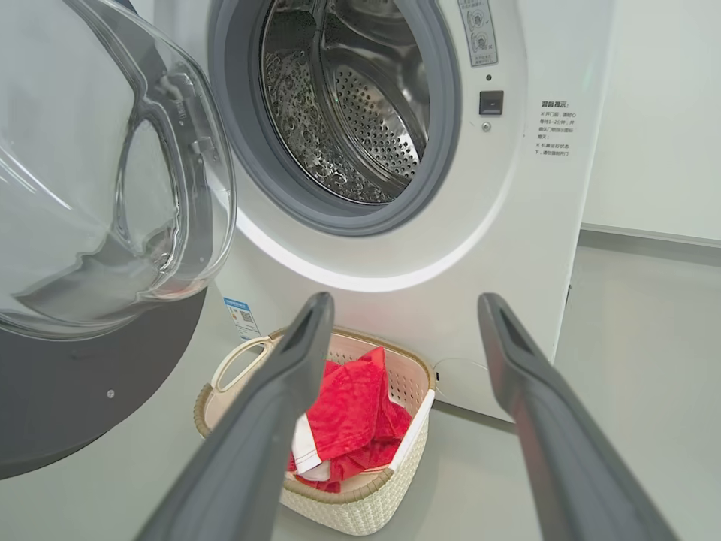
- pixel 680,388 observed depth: 54.0 centimeters
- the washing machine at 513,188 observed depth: 34.8 centimeters
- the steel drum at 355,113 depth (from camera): 81.8 centimeters
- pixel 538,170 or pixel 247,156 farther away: pixel 247,156
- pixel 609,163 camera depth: 81.8 centimeters
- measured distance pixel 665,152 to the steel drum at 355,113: 67.6 centimeters
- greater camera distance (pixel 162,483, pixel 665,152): pixel 665,152
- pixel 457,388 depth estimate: 52.5 centimeters
